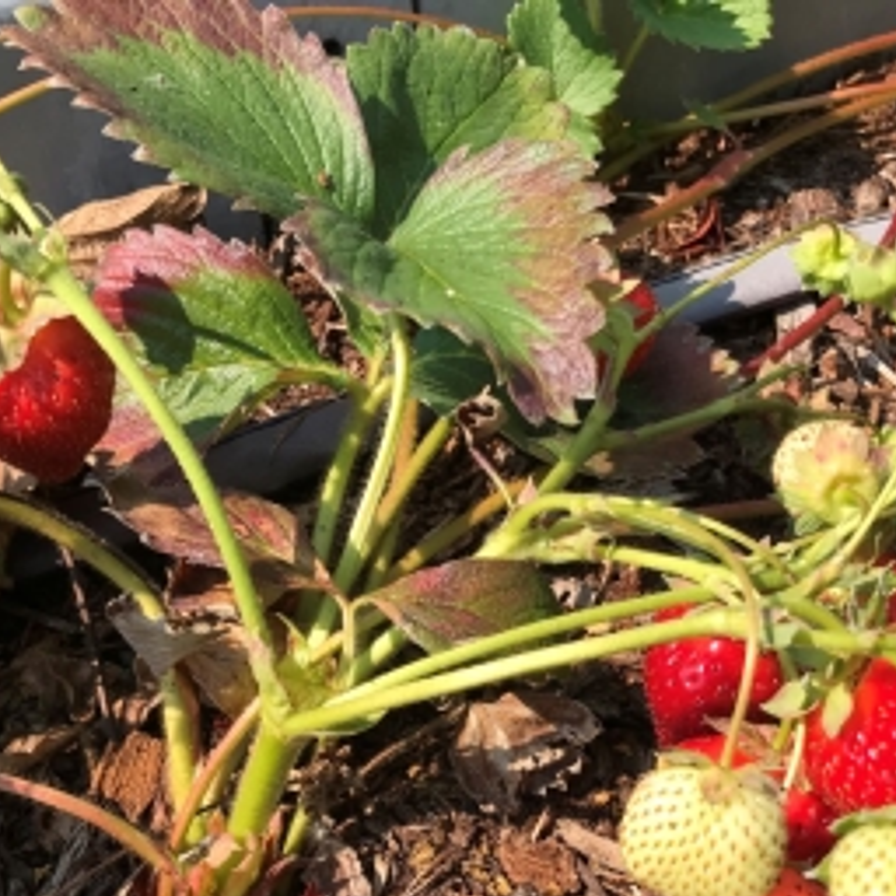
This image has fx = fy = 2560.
**Tell me how wide the thin stalk at (537, 666) is. (in cm)**
0.3 centimetres.

**How do the black irrigation hose at (757, 288) and the thin stalk at (537, 666) compare, which is closer to the camera?**
The thin stalk.

